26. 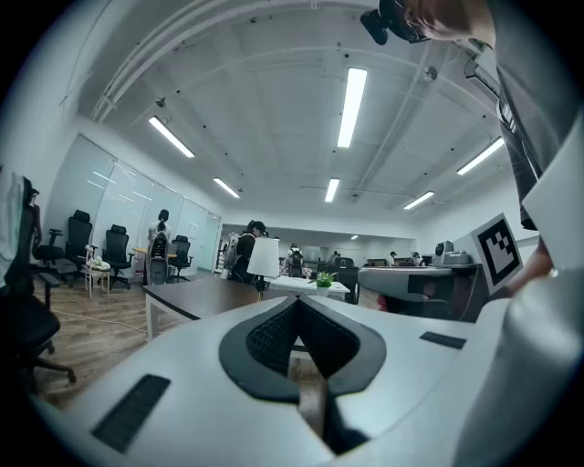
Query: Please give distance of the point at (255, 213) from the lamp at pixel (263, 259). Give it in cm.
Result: Roughly 510 centimeters
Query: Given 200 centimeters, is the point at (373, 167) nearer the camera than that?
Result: No
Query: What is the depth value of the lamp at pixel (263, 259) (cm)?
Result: Roughly 62 centimeters
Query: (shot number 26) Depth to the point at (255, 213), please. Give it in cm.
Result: Roughly 546 centimeters
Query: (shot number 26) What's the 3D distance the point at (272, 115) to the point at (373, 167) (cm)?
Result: Roughly 277 centimeters
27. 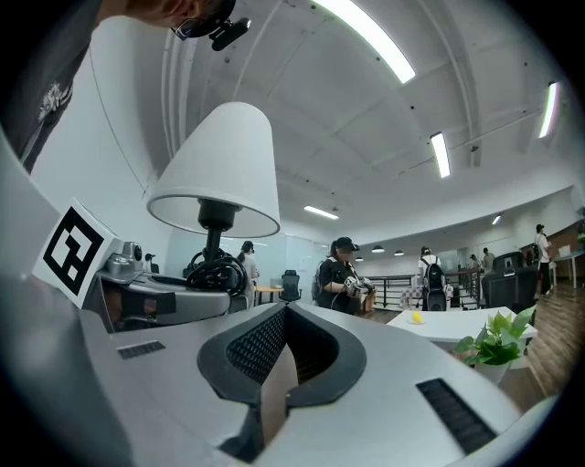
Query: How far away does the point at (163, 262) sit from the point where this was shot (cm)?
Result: Roughly 254 centimeters
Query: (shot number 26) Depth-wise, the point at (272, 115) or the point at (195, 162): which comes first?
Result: The point at (272, 115)
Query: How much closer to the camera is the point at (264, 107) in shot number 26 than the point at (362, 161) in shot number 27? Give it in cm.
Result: 81 centimeters
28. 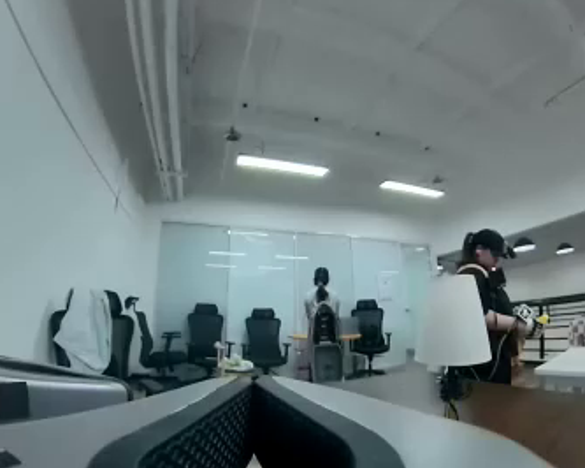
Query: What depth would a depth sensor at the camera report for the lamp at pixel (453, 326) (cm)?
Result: Roughly 46 centimeters
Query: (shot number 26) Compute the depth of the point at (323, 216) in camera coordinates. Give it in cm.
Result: Roughly 517 centimeters
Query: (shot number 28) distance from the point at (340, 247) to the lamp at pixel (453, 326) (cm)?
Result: Roughly 419 centimeters
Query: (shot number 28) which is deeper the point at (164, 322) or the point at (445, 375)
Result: The point at (164, 322)
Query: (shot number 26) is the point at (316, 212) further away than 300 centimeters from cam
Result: Yes
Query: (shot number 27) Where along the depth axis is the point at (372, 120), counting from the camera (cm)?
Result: Roughly 186 centimeters
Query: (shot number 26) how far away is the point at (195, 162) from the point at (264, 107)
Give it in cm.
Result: Roughly 288 centimeters
